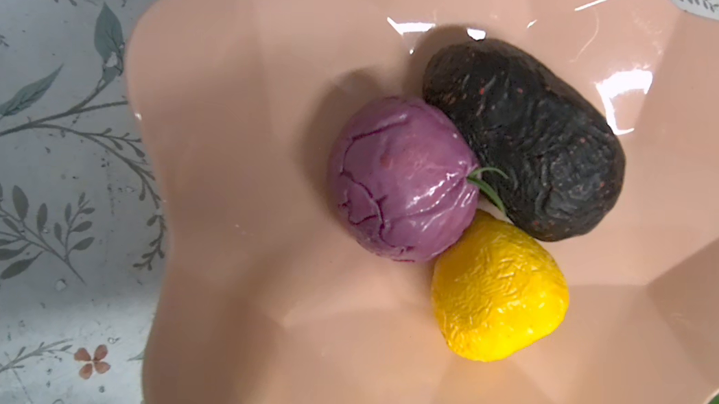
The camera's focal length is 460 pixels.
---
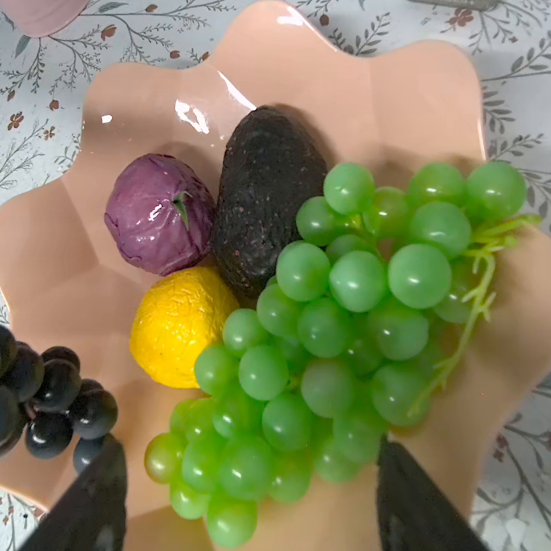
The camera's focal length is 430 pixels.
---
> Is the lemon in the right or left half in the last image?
left
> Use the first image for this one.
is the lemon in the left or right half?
right
